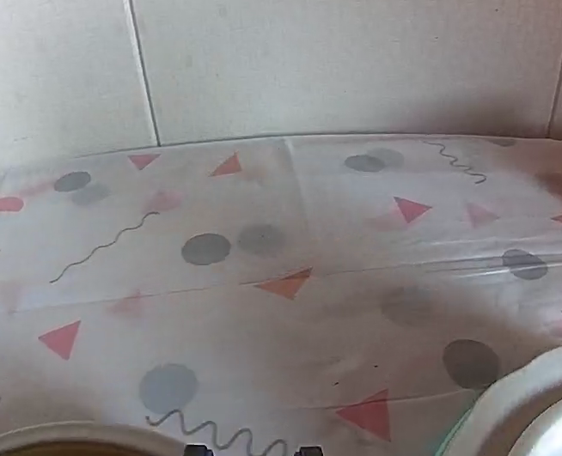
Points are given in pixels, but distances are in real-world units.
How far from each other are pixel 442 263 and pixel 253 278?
0.116 meters

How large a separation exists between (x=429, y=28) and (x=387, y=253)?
22.4 centimetres

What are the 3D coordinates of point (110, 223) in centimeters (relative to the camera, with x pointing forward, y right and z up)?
(35.7, -11.9, 0.5)

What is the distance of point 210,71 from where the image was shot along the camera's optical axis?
0.417 meters

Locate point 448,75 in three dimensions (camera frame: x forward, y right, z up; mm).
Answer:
(452, 151, 143)

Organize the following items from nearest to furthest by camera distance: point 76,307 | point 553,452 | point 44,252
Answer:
1. point 553,452
2. point 76,307
3. point 44,252

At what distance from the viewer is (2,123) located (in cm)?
40.1

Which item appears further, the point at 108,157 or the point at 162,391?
the point at 108,157

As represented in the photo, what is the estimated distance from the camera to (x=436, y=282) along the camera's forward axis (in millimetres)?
300

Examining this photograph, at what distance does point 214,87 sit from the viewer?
16.79 inches

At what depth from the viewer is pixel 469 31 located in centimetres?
42.8

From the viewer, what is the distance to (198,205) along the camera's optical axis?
1.206 feet

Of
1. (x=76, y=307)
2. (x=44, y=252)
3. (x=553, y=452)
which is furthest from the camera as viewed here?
(x=44, y=252)

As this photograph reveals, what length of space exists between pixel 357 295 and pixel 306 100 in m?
0.215

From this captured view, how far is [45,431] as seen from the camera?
0.171 m

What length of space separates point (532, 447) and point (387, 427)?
2.79 inches

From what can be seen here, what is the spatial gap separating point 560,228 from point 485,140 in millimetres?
129

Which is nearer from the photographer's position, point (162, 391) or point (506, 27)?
point (162, 391)

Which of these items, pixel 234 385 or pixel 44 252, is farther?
pixel 44 252

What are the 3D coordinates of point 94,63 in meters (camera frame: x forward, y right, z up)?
(0.392, -0.145, 0.137)

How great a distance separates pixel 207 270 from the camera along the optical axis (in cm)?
31.4

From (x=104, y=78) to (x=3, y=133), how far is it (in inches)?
3.99

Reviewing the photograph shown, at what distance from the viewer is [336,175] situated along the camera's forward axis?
0.391m
